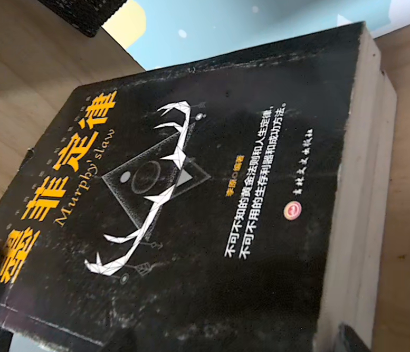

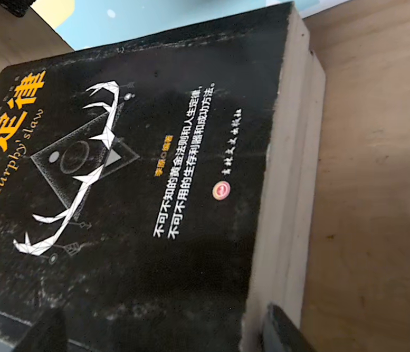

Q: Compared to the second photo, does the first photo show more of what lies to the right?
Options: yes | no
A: no
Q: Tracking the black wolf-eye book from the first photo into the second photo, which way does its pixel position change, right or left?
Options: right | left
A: left
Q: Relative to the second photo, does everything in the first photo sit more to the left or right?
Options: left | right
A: right
